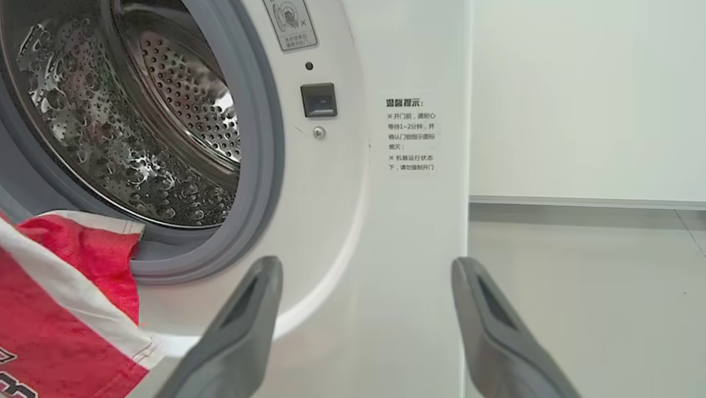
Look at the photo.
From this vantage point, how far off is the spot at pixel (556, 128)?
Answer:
86.9 cm
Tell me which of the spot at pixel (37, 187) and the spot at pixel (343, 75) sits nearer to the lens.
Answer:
The spot at pixel (343, 75)
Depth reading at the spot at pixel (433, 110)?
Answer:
26.4 cm
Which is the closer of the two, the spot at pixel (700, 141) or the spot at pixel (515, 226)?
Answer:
The spot at pixel (700, 141)
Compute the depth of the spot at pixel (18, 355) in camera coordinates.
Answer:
23.6 cm
